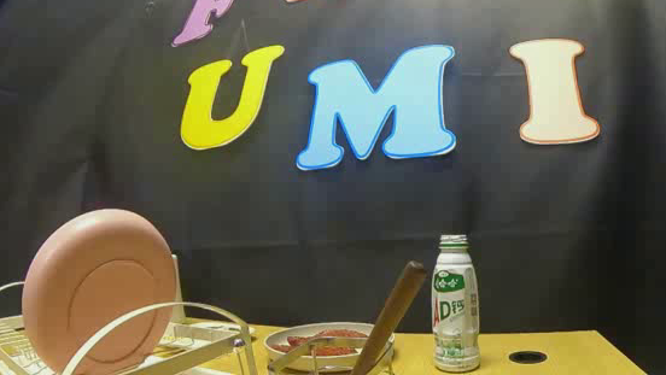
**Question:** Estimate how far the surface at column 180, row 267 lies from the green label located at column 457, row 305 in the physical scene.
**Answer:** 0.750 metres.

**Question:** Work out how much farther the surface at column 303, row 332 lies from the camera than the green label located at column 457, row 305 does.
**Answer:** 0.197 metres.

**Question:** Give me the range from the camera to the surface at column 211, row 246.
**Answer:** 0.920 metres.

**Question:** Of the two, the surface at column 210, row 233 and the surface at column 530, row 126, which is closest to the camera?
**Answer:** The surface at column 530, row 126.

